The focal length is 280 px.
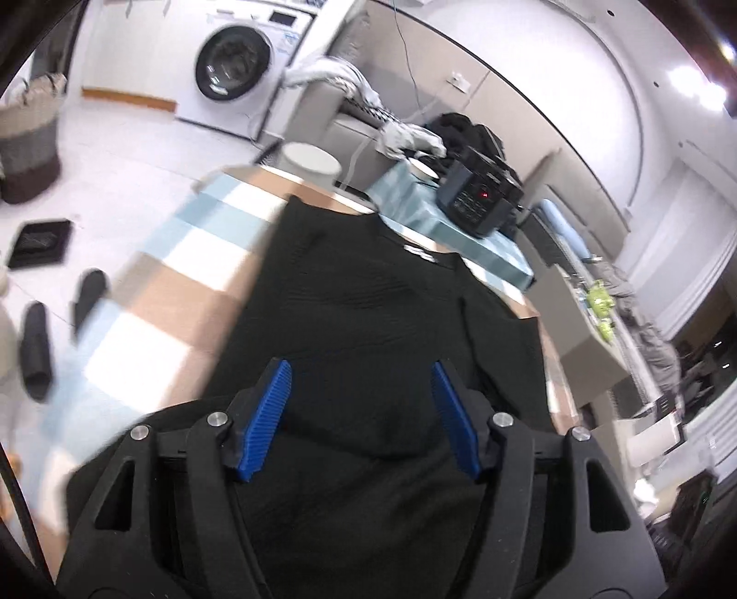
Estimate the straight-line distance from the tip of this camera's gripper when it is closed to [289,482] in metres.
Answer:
0.101

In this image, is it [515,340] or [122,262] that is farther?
[122,262]

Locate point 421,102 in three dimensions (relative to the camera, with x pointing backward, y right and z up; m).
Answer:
(-2.048, 0.556, 1.660)

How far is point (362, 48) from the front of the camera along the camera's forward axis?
141.7 centimetres

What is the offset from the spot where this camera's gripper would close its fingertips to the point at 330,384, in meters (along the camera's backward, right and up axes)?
(-0.086, -0.020, -0.032)

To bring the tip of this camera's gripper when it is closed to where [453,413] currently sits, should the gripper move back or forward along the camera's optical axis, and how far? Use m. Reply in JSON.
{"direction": "back", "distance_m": 0.042}

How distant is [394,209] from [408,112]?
141.6cm

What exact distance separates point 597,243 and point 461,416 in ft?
13.525

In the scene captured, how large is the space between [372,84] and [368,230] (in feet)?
7.210

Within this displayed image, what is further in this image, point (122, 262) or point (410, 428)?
point (122, 262)

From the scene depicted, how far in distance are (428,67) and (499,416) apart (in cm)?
270.0

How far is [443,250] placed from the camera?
0.540 metres

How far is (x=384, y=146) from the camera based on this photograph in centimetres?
141.3

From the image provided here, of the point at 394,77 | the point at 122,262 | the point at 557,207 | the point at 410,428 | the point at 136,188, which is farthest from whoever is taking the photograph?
the point at 557,207

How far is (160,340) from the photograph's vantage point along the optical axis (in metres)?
0.194

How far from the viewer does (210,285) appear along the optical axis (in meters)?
0.250

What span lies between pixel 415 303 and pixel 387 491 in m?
0.225

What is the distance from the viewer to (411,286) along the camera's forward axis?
369 mm

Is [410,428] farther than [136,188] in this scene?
No

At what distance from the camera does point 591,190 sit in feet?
7.803

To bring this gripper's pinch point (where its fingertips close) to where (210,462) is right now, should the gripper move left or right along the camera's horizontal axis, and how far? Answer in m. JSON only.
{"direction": "left", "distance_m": 0.038}

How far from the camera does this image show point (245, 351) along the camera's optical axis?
19.6 centimetres

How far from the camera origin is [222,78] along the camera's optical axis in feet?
4.305

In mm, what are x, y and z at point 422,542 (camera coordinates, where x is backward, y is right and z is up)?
(-150, 47, -176)

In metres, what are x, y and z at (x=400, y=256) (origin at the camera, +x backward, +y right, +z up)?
(-0.408, 0.061, 0.058)

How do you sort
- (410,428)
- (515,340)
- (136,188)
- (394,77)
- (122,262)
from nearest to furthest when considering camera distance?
(410,428) < (515,340) < (122,262) < (136,188) < (394,77)

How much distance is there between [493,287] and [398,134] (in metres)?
1.195
